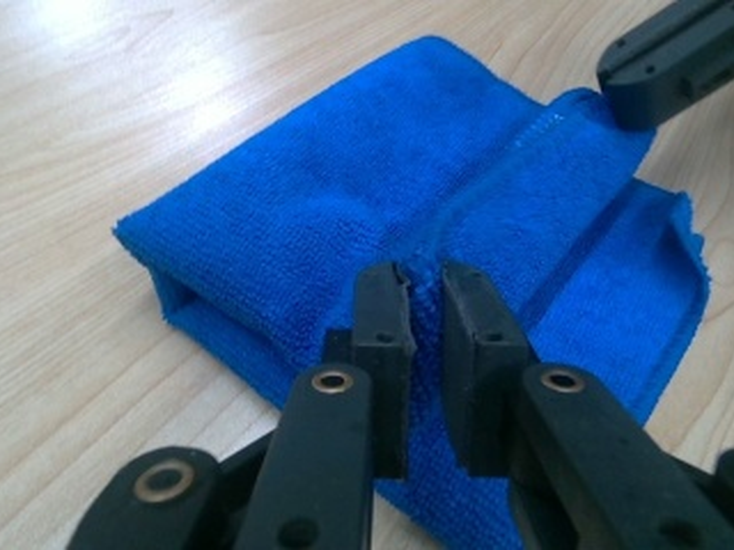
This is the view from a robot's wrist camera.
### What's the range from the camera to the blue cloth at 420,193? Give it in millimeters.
165

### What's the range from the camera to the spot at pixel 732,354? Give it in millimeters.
159

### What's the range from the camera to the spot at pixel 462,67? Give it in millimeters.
198

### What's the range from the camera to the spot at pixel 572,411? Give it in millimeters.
60

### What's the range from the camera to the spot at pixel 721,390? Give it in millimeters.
151

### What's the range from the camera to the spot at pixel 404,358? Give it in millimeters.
74

